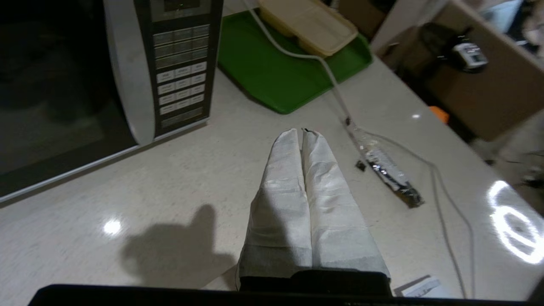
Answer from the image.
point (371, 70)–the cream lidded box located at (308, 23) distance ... 205 mm
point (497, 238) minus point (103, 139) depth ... 199 mm
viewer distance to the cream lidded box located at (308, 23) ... 715 mm
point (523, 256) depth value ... 526 mm
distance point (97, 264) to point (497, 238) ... 691 mm
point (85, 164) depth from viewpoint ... 346 mm
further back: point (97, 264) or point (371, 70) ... point (371, 70)
